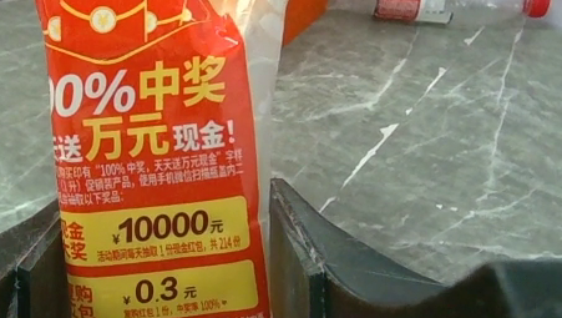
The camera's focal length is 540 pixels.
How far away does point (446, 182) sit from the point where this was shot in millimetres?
about 461 millimetres

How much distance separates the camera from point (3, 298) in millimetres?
about 73 millimetres

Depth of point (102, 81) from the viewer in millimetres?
about 93 millimetres

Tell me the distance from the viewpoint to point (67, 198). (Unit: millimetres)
about 96 millimetres

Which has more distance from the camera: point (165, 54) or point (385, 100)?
point (385, 100)

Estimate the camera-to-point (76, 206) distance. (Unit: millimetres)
about 96 millimetres

